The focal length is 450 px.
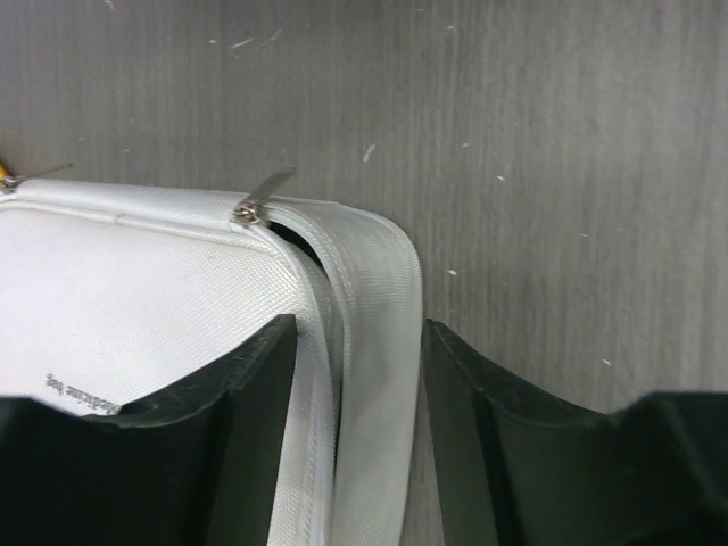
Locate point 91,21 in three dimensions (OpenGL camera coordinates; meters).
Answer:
(-0.207, 0.193, -0.334)

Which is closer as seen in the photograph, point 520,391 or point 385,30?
point 520,391

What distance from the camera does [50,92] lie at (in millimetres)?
366

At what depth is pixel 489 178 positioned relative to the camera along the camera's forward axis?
0.207m

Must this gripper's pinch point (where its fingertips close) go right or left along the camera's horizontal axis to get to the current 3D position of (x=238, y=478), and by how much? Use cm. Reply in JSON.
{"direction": "left", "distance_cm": 2.1}

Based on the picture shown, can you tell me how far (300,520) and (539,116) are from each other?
188mm

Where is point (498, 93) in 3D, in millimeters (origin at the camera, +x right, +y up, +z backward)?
(62, 83, -202)

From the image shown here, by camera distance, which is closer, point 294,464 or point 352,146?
point 294,464

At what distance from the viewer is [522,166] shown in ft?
0.655

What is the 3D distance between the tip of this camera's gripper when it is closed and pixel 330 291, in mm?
15

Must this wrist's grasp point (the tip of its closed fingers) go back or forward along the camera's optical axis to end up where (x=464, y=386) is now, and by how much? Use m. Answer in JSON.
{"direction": "back", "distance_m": 0.061}

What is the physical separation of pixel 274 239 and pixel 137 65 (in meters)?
0.249

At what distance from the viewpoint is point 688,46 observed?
0.169 meters

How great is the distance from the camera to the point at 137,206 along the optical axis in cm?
18.3

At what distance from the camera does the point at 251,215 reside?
159mm

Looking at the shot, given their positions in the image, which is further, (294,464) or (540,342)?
(540,342)

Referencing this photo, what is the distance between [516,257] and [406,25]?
0.127 metres

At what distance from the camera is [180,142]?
29.9 centimetres

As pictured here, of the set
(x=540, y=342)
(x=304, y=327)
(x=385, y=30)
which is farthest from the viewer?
(x=385, y=30)

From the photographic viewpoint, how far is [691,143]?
0.170 meters

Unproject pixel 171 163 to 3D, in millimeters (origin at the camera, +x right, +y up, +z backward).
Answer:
(-133, 77, -304)

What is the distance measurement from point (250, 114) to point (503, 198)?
0.160 meters

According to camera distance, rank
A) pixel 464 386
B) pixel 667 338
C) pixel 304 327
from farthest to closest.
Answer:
pixel 667 338, pixel 304 327, pixel 464 386

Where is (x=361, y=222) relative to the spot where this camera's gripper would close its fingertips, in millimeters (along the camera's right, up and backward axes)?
(1, 41, -53)

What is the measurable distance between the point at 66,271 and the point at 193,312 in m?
0.080

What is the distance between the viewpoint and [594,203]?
0.614ft

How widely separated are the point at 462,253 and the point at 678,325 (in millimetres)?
93
